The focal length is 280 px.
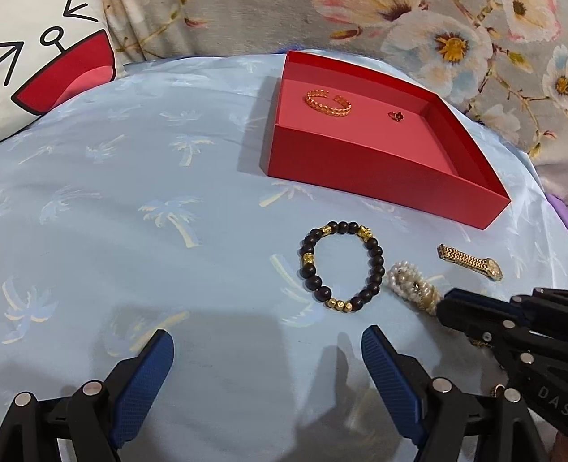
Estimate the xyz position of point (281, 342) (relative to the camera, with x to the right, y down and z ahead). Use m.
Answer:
(-0.001, 0.053, 0.125)

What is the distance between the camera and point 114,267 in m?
0.133

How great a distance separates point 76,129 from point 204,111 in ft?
0.512

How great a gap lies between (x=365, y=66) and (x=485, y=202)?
0.324 metres

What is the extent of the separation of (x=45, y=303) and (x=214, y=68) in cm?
38.3

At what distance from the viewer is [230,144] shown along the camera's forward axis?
0.247 m

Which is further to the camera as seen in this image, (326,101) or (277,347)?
(326,101)

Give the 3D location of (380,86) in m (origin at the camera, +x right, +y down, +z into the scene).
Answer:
(0.148, -0.221, 0.361)

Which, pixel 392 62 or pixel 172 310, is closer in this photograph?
pixel 172 310

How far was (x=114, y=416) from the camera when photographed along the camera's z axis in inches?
2.10

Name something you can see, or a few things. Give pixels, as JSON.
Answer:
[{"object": "cat-face pillow", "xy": [19, 71]}]

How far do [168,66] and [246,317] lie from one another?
1.382 ft

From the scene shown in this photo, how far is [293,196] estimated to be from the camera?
8.14 inches

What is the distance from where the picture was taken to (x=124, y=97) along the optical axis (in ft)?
0.939

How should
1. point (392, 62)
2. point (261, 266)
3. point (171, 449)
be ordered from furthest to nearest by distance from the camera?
point (392, 62)
point (261, 266)
point (171, 449)

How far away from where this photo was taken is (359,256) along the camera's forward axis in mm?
176

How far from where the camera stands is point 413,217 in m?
0.223

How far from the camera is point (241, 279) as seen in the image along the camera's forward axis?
5.74 inches
